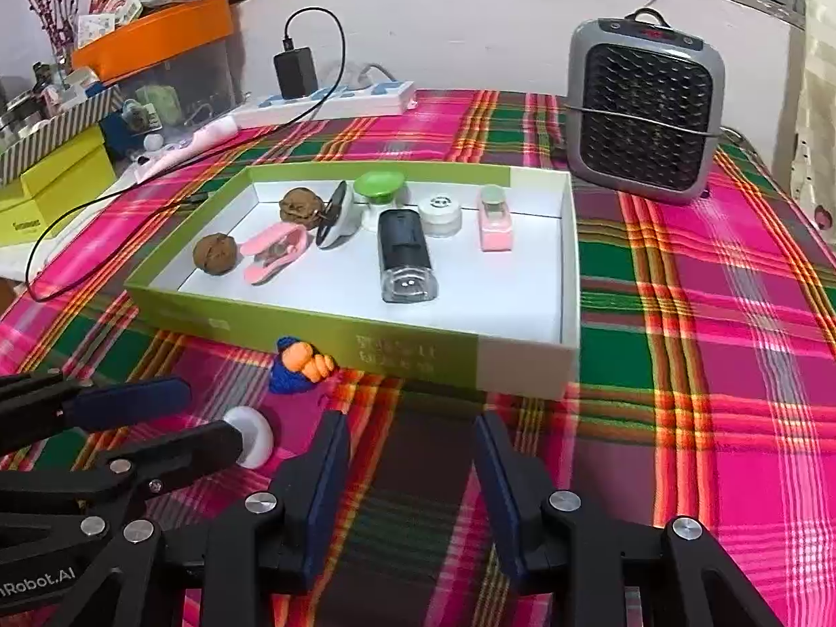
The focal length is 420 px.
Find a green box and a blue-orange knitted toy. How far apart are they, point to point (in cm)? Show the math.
Green box: pixel (510, 363), depth ≈ 15.6 cm
Blue-orange knitted toy: pixel (299, 366), depth ≈ 17.4 cm
Offset across the image ≈ 8.6 cm
Depth offset = 17.4 − 15.6 = 1.8 cm
Straight-line distance = √(offset across the image² + depth offset²) = √(8.6² + 1.8²) = 8.8 cm
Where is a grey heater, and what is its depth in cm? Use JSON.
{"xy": [646, 87], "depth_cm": 21.6}
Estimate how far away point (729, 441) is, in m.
0.137
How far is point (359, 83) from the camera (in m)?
0.465
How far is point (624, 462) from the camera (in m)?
0.143
